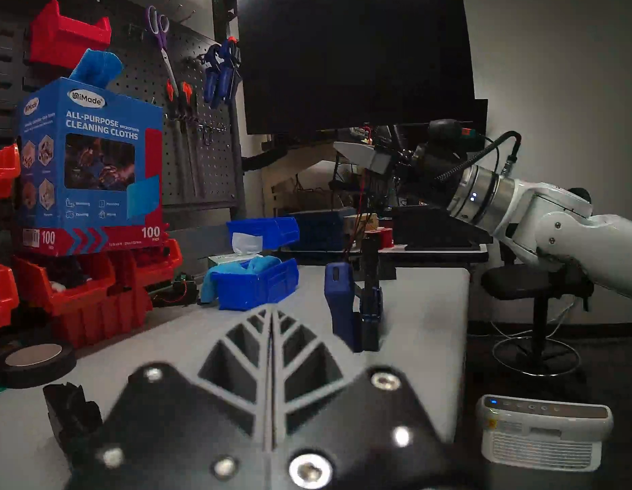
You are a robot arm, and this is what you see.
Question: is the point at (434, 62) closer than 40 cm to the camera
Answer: Nope.

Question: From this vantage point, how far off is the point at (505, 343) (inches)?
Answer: 83.8 in.

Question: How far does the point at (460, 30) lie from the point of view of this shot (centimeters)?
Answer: 80.6 cm.

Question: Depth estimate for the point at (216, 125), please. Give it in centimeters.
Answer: 91.5 cm.

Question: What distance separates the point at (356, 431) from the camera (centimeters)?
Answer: 6.5 cm.

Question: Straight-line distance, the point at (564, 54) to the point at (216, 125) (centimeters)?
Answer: 244.4 cm.

